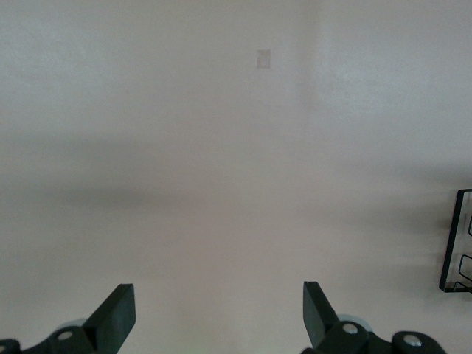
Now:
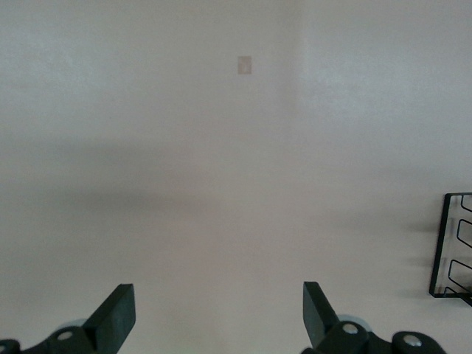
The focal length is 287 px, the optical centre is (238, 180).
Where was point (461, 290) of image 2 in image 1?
[470, 284]
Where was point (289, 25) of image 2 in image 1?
[309, 18]
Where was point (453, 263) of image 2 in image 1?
[464, 258]
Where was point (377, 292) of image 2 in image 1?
[388, 287]
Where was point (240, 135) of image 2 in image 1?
[257, 130]
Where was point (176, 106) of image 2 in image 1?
[193, 100]
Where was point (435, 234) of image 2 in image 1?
[447, 229]
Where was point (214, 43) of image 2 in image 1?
[232, 36]
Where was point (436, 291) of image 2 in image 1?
[446, 286]
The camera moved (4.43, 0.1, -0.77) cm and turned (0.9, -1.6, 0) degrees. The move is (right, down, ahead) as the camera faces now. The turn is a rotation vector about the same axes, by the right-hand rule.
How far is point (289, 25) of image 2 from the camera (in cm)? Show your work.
Match in image 1: (309, 18)
Lens distortion: small
Corrected for the turn = (309, 18) rotated by (-0.9, 1.6, 0) degrees = (317, 23)
Disparity in x = 317 − 289 = 28 px
Pixels from centre = 317 − 238 = 79 px
Depth = (focal length × move right − pixels from centre × move ahead) / disparity = (287 × 4.43 − 79 × (-0.77)) / 28 = (1271.41 − (-60.83)) / 28 = 1332.24 / 28 = 47.6 cm
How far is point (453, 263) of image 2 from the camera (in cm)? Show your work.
Match in image 1: (464, 258)
Lens distortion: small
Corrected for the turn = (464, 258) rotated by (-0.9, 1.6, 0) degrees = (478, 265)
Disparity in x = 478 − 453 = 25 px
Pixels from centre = 478 − 238 = 240 px
Depth = (focal length × move right − pixels from centre × move ahead) / disparity = (287 × 4.43 − 240 × (-0.77)) / 25 = (1271.41 − (-184.8)) / 25 = 1456.21 / 25 = 58.2 cm
